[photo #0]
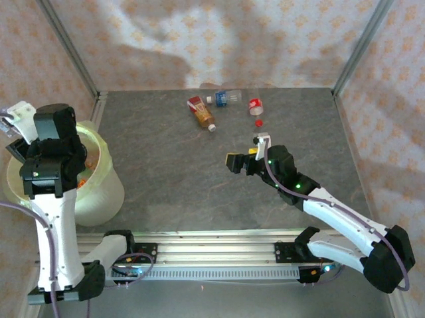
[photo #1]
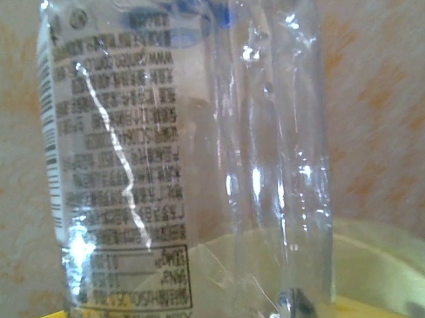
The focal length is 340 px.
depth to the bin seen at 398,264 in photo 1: 231 millimeters
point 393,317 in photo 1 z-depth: 70 millimeters
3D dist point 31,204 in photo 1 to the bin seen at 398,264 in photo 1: 251 millimeters
